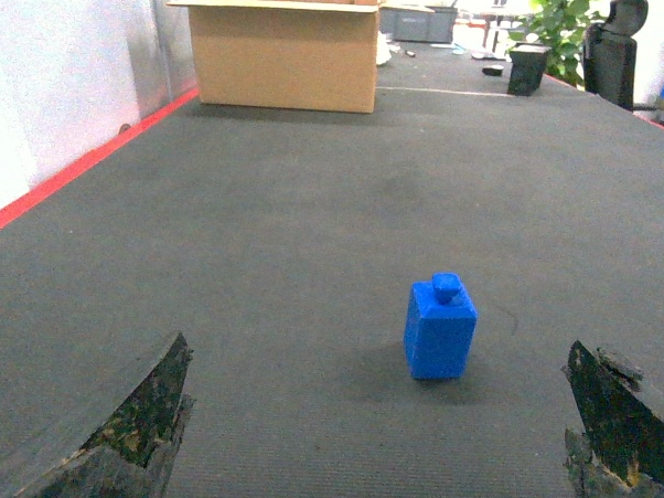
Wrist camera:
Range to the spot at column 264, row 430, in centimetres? 33.6 cm
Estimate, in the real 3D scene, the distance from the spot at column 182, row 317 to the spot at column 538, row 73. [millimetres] 1464 mm
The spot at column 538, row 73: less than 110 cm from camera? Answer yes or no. No
